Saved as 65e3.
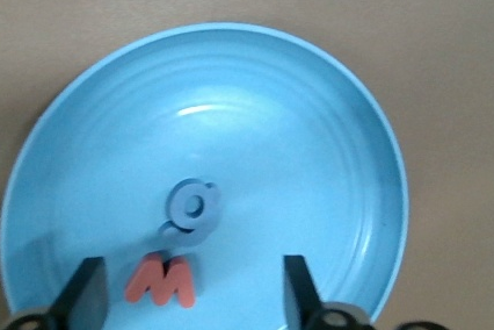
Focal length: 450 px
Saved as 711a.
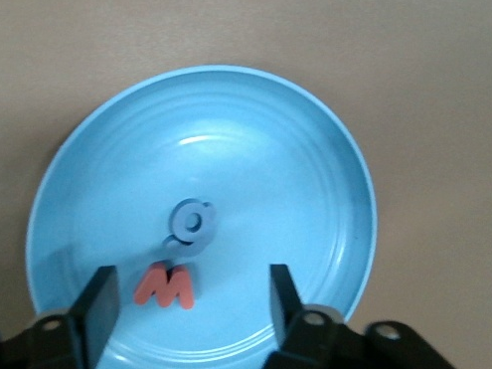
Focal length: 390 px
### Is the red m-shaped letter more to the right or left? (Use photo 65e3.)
left

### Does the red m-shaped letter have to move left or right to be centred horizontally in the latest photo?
right

